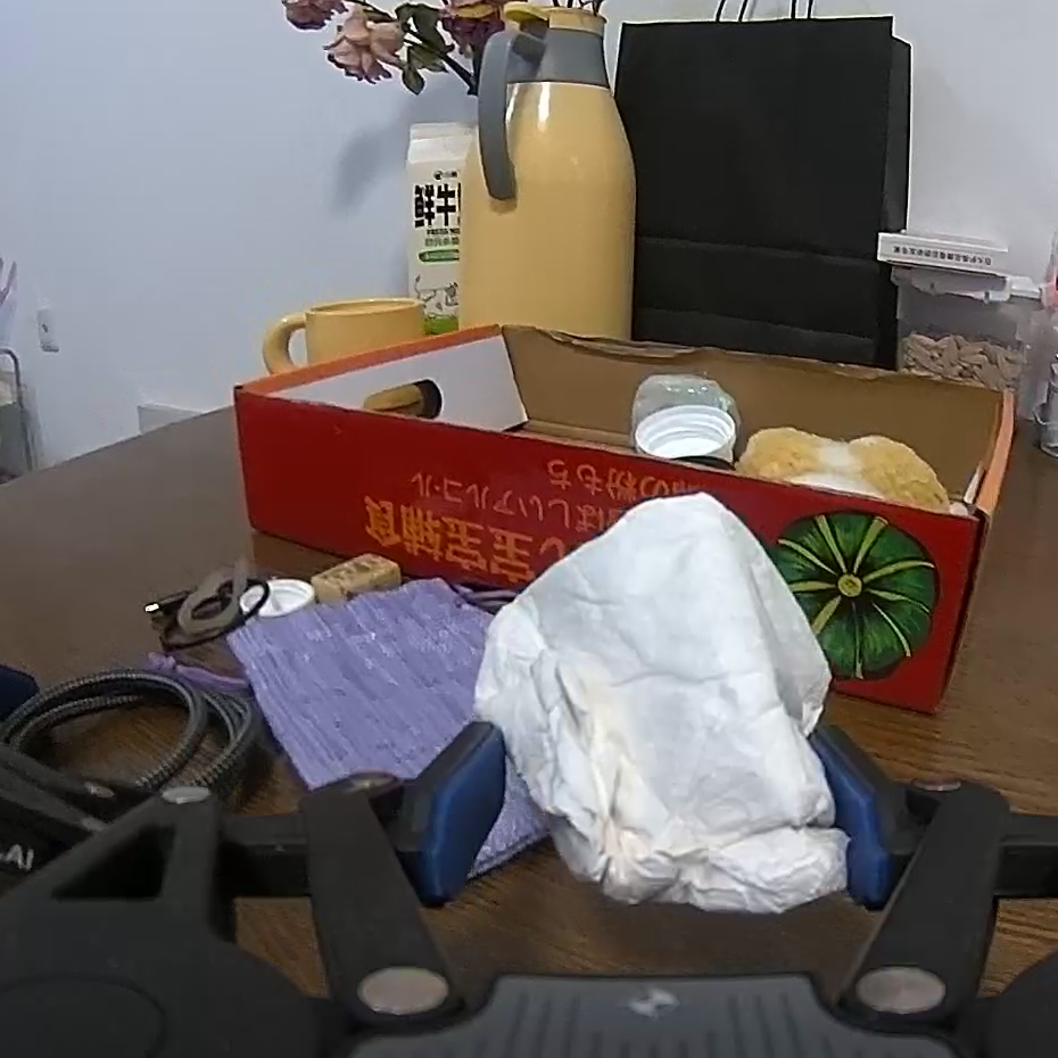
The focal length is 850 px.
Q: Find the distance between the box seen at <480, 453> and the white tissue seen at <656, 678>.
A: Straight line: 19.3 cm.
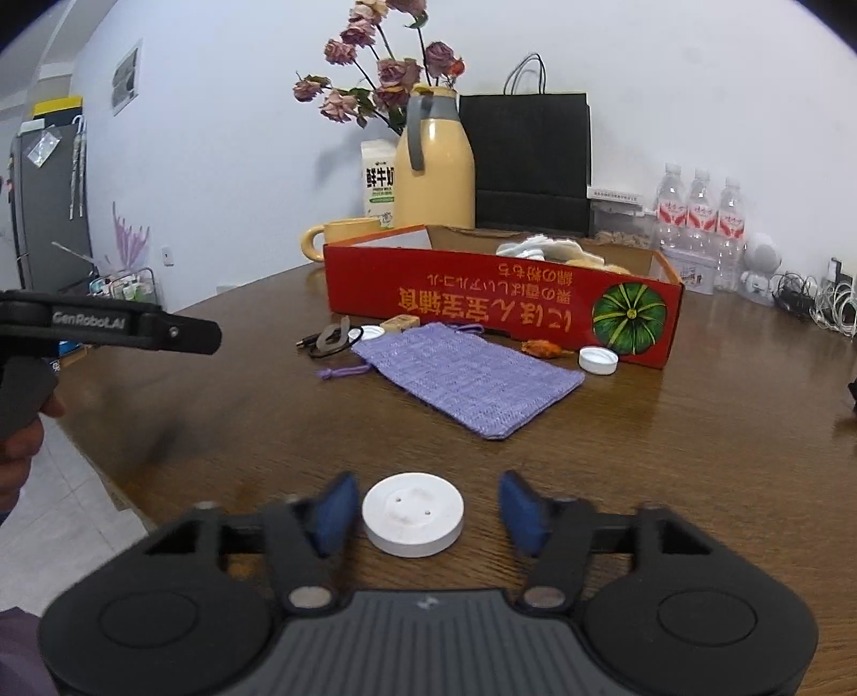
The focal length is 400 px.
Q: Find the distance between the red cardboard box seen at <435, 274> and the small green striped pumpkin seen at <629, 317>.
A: Straight line: 16.3 cm.
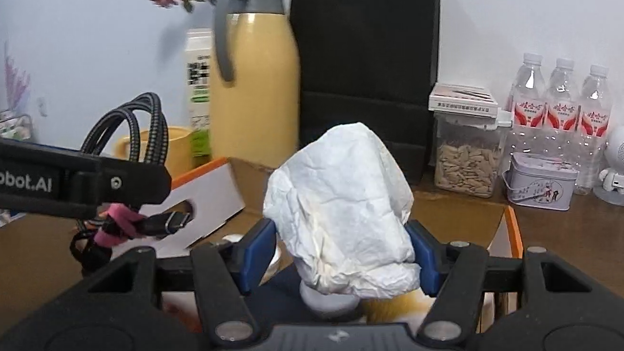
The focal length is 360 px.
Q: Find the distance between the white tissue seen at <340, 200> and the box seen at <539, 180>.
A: Straight line: 45.0 cm.
